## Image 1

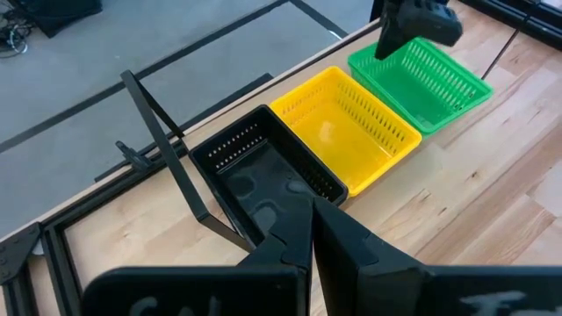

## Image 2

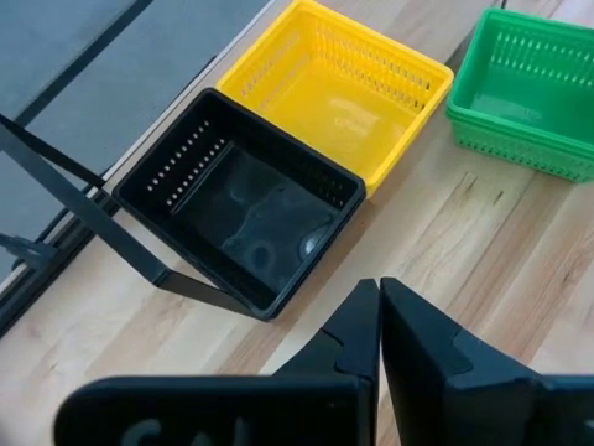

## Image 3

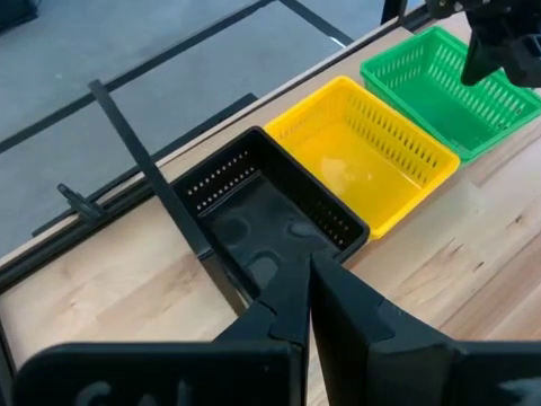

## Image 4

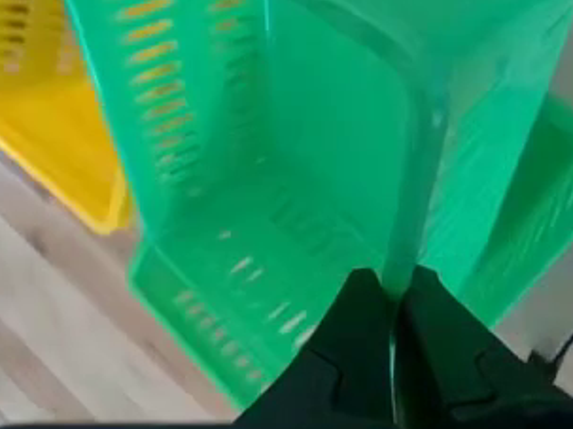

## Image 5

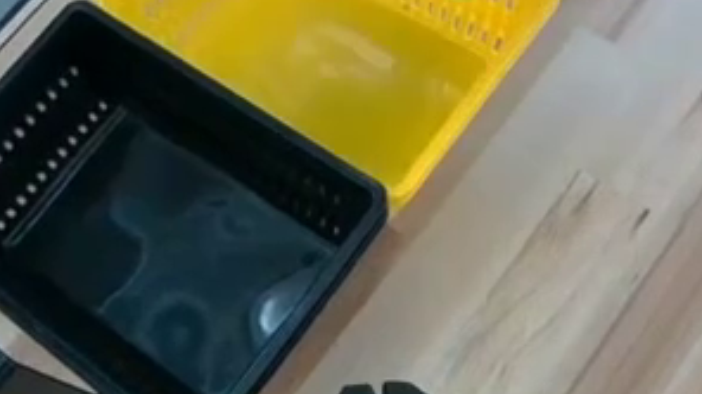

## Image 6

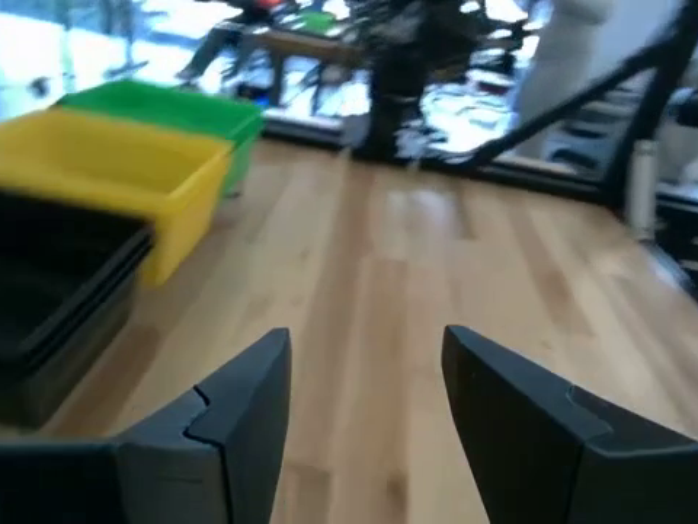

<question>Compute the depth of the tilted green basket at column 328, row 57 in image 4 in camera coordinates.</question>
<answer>17.5 centimetres</answer>
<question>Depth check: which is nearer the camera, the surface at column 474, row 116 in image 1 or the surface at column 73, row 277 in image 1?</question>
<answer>the surface at column 73, row 277 in image 1</answer>
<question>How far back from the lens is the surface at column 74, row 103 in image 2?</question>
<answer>171.1 centimetres</answer>
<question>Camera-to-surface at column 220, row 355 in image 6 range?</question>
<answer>33.1 centimetres</answer>
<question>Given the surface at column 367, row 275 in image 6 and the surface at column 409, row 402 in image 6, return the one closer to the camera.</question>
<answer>the surface at column 409, row 402 in image 6</answer>
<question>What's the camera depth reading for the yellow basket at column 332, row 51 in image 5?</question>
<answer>40.2 centimetres</answer>
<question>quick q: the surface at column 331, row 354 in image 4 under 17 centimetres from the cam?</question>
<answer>yes</answer>
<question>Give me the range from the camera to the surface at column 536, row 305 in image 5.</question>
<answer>36.4 centimetres</answer>
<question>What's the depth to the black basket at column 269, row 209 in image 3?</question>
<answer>40.6 centimetres</answer>
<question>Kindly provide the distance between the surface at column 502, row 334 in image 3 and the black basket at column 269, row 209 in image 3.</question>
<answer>26.3 centimetres</answer>
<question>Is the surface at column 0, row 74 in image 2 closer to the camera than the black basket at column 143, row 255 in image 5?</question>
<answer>no</answer>
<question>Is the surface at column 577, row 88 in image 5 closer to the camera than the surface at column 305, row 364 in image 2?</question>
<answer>no</answer>
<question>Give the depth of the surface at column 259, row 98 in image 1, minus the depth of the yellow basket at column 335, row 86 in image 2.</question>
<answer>8.3 centimetres</answer>
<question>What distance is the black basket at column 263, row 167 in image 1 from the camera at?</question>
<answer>40.7 centimetres</answer>
